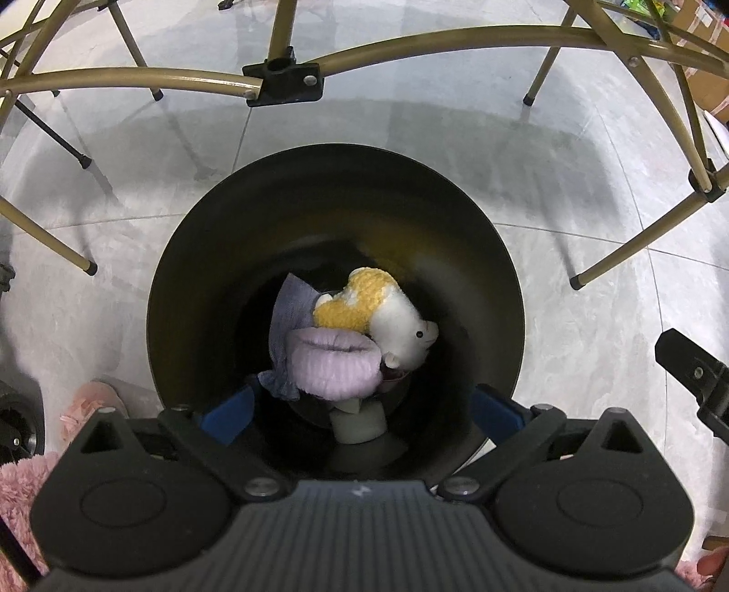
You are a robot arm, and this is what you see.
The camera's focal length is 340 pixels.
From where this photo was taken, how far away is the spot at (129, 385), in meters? Approx. 0.414 meters
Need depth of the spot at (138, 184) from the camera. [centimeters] Approx. 50.1 centimeters
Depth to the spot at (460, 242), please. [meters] Approx. 0.227 meters
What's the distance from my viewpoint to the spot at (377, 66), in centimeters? Approx. 58.9 centimeters
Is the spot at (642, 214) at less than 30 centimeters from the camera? Nope
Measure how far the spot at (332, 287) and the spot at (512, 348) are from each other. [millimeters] Approx. 242 millimeters
